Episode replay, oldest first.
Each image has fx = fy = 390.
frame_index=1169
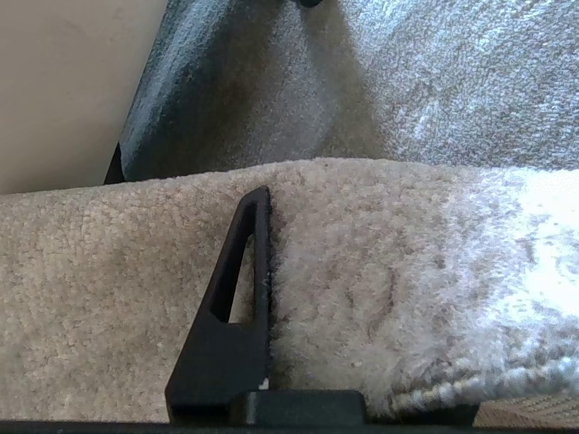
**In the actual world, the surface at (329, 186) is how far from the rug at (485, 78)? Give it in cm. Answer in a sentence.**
distance from the surface at (329, 186) to the rug at (485, 78) is roughly 20.5 cm

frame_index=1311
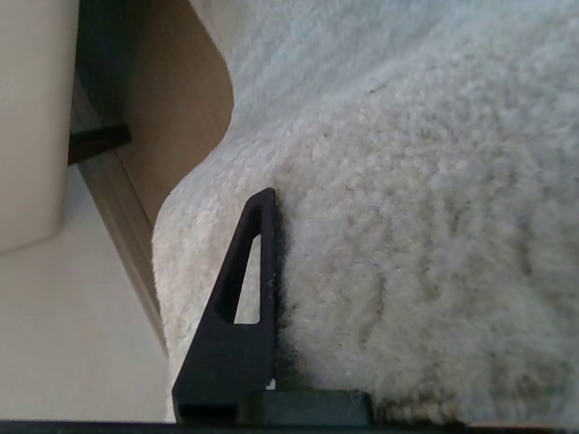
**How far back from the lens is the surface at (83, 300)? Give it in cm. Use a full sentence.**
The camera's distance to the surface at (83, 300) comes out to 59.3 cm.

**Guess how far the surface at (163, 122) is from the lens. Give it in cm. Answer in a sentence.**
Measured from the camera, the surface at (163, 122) is 58.0 cm away.

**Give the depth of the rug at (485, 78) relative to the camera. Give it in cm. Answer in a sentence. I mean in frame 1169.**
From the lens, the rug at (485, 78) is about 27.4 cm away.

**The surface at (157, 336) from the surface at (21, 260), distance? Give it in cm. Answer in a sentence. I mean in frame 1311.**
Going straight from the surface at (157, 336) to the surface at (21, 260) covers 24.0 cm.

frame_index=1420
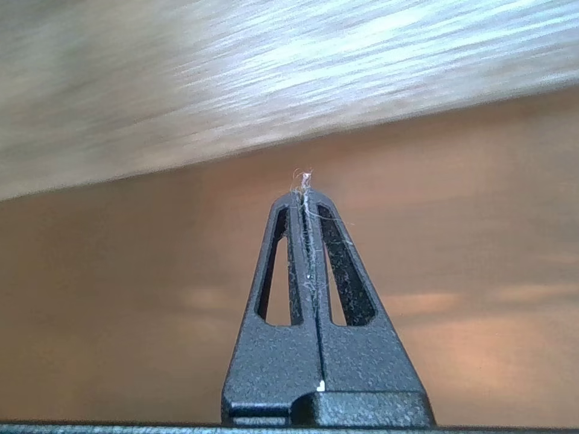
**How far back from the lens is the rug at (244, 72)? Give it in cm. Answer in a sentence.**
Relative to the camera, the rug at (244, 72) sits at a depth of 25.2 cm.

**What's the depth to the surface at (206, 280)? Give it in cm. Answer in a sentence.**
The surface at (206, 280) has a depth from the camera of 35.1 cm.

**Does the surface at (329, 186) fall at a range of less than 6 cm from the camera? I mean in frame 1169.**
nope

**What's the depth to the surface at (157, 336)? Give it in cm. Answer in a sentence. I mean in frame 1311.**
The surface at (157, 336) has a depth from the camera of 63.0 cm.

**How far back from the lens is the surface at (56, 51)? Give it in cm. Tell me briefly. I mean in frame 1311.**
The surface at (56, 51) sits 30.8 cm from the camera.

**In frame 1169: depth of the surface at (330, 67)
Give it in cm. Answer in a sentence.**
The z-distance from the camera to the surface at (330, 67) is 34.6 cm.

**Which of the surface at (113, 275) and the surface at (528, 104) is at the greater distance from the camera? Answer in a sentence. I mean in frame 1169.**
Between the surface at (113, 275) and the surface at (528, 104), the object deeper in the scene is the surface at (528, 104).

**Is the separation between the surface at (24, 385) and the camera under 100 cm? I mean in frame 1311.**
yep

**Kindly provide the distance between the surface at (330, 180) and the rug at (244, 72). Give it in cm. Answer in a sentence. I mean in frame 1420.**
Between the surface at (330, 180) and the rug at (244, 72), the distance is 9.4 cm.

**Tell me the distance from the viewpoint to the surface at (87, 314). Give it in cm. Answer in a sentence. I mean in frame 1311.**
By my estimate, the surface at (87, 314) is 58.8 cm from the camera.

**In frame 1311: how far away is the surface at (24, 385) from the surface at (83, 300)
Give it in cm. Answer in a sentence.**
In the real scene, the surface at (83, 300) and the surface at (24, 385) are separated by 13.5 cm, point to point.

